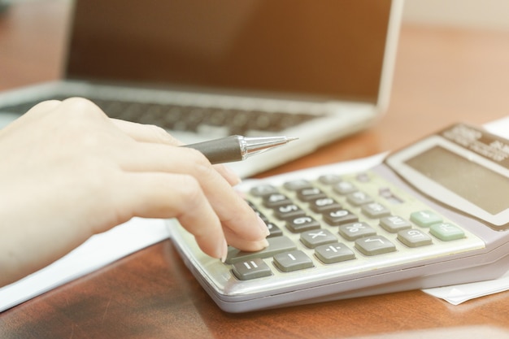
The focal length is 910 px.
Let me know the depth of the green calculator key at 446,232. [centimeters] Approximately 36.4 cm
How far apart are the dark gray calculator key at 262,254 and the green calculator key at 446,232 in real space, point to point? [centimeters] Approximately 7.5 cm
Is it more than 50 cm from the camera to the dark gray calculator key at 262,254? No
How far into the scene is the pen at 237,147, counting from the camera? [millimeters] Approximately 365 mm
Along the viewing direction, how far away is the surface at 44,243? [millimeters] Approximately 318 mm
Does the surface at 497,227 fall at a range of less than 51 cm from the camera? Yes
